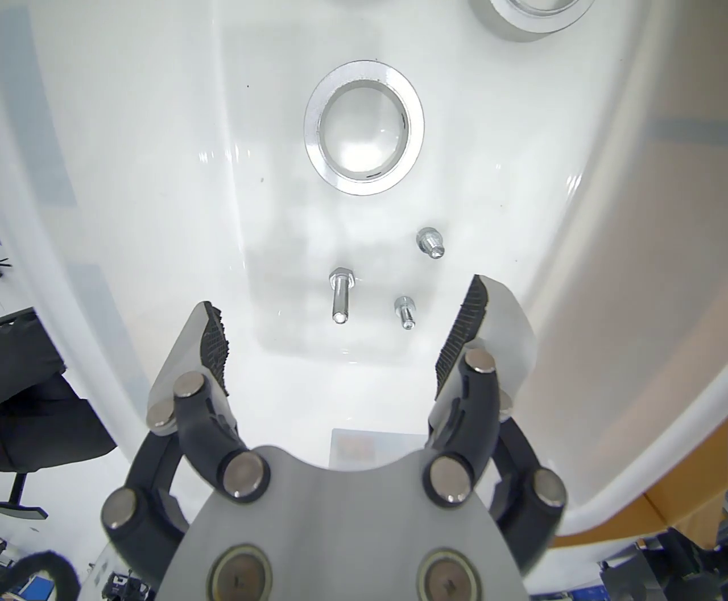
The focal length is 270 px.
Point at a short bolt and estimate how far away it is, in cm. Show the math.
Location: (404, 311)
Endpoints: (403, 296), (408, 330)
Span in pixels = √((408 − 403)² + (330 − 296)²) = 34 px
Real span ≈ 2.1 cm
Distance from the camera = focal length × real span ÷ span in pixels = 270 × 2.1 ÷ 34 = 16.7 cm
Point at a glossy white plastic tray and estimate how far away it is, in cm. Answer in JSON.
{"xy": [171, 171], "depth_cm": 13.4}
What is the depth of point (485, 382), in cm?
7.6
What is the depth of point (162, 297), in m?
0.173
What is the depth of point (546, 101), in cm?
11.0
